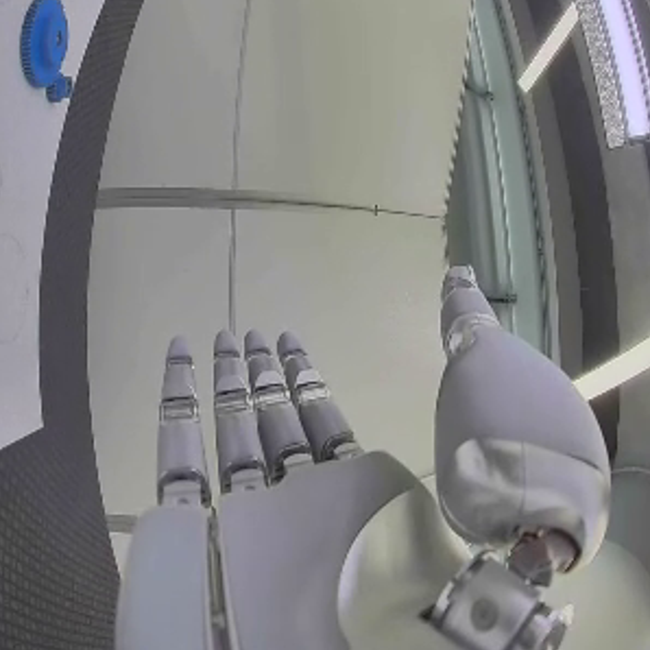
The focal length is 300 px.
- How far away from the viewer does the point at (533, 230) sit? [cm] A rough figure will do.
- 155 cm
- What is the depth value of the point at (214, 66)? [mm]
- 776 mm
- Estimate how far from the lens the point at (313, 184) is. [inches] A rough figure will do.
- 39 in
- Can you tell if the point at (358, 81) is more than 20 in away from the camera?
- yes
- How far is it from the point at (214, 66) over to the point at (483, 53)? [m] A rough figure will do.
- 2.18 m
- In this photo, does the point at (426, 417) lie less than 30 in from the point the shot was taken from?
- no
